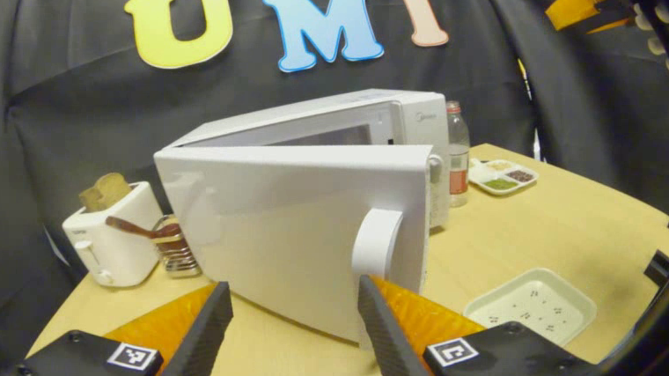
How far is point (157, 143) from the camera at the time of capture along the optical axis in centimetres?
66.7

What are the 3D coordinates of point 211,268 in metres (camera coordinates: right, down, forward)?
(-0.186, 0.148, 0.395)

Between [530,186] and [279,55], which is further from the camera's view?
[279,55]

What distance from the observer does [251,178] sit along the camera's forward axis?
0.232 meters

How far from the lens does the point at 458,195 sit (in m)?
0.573

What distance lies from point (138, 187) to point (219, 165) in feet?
1.323

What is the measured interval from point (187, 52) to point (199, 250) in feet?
2.088

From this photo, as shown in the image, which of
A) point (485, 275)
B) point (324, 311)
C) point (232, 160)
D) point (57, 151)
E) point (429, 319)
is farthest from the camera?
point (57, 151)

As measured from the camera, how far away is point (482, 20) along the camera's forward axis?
2.744 ft

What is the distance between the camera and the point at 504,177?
62.4cm

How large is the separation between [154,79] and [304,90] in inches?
17.74

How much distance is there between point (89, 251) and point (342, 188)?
486mm

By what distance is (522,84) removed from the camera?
0.936 metres

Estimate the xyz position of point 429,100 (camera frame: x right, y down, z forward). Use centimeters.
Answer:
(14.7, -14.3, 38.9)

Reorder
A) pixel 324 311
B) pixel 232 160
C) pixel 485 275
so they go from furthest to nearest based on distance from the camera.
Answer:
pixel 485 275, pixel 324 311, pixel 232 160

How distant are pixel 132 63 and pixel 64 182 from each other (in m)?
0.475

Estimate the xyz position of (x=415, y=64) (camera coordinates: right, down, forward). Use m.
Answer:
(0.300, -0.475, 0.873)

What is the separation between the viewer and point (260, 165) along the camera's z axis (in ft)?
0.714

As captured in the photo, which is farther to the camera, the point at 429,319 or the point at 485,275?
the point at 485,275

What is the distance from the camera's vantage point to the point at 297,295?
11.30 inches

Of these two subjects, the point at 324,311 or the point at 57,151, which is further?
the point at 57,151

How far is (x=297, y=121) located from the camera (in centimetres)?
37.8

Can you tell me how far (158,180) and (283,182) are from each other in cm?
66.8
